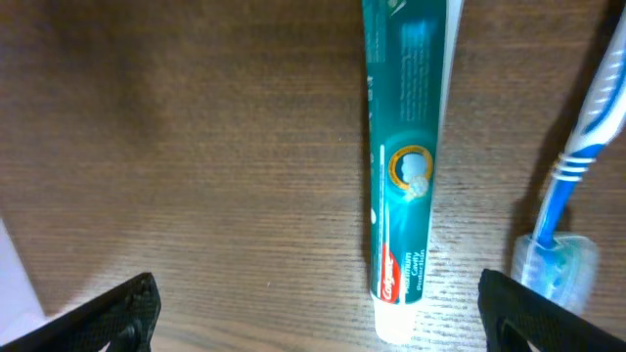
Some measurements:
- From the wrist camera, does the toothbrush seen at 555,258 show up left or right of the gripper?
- I'd say right.
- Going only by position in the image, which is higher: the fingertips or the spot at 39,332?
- The fingertips are higher in the image.
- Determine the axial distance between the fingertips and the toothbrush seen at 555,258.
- I'd say 2.1cm.
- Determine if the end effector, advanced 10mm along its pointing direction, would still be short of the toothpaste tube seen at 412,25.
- yes
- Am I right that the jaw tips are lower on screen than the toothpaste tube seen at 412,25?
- Yes.
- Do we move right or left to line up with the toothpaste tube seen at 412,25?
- For the toothpaste tube seen at 412,25, it's right.
